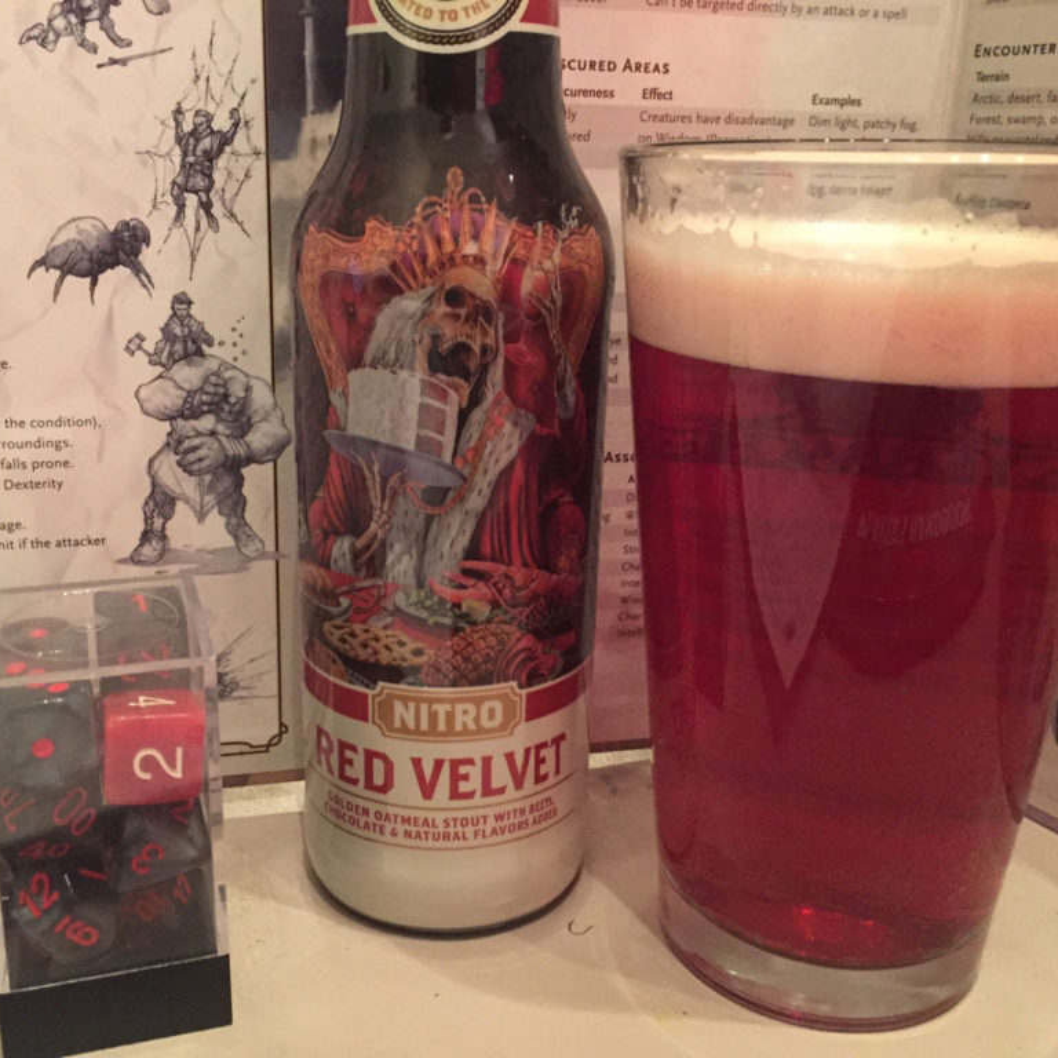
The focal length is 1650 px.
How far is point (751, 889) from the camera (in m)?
0.304
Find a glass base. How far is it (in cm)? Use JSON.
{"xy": [814, 980], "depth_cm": 30.4}
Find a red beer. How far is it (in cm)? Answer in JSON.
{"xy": [856, 639], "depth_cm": 28.1}
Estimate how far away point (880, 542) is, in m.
0.274
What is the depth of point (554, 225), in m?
0.308
